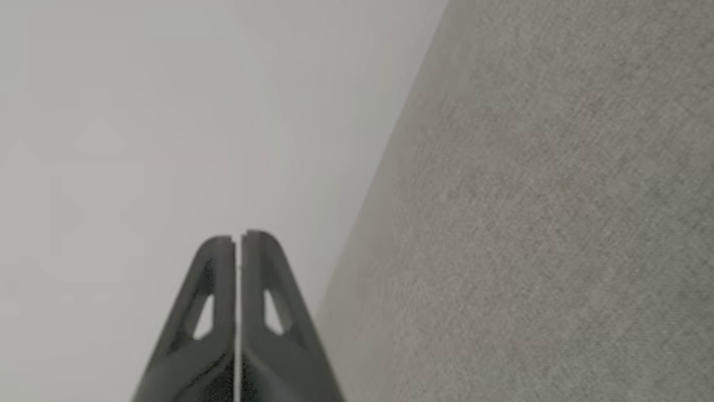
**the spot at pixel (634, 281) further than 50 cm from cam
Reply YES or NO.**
NO.

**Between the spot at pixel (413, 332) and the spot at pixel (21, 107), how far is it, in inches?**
14.2

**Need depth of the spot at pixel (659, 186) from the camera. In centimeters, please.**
21.5

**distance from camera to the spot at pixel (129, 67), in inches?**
19.4

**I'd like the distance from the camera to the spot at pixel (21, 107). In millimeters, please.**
483

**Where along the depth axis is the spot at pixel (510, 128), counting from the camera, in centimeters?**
29.6

